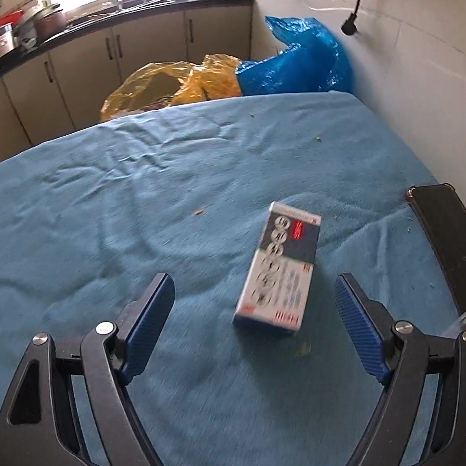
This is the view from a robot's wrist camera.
- Tell me how wide the small box at 279,266 is. (in m)
- 0.035 meters
- Which is farther out, the small box at 279,266 or the table at 94,224?
- the table
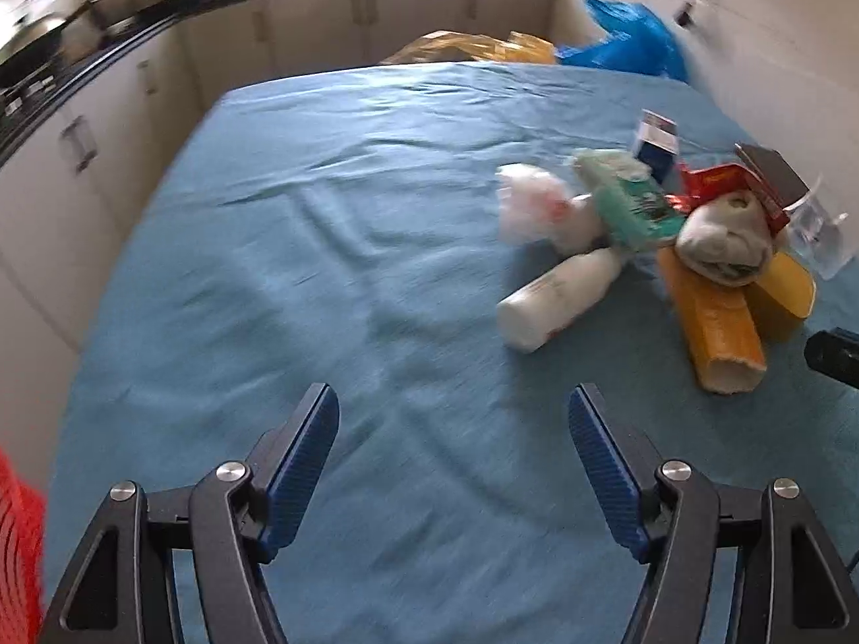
- Tell me how wide the white bottle at 554,300 is. (in m)
- 0.028 meters
- Which is farther out, the blue-covered table at 326,240 or the white bottle at 554,300?
- the blue-covered table
